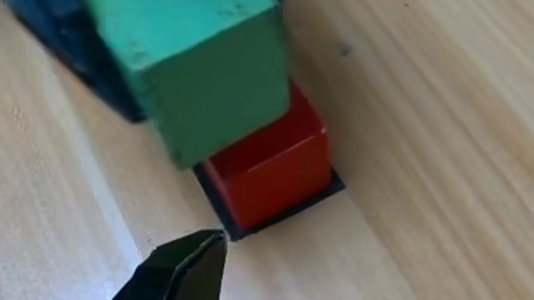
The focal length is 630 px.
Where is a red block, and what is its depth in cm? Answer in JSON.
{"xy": [272, 171], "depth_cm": 21.2}
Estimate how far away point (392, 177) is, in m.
0.248
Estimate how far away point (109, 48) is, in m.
0.150
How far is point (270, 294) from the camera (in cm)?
22.7
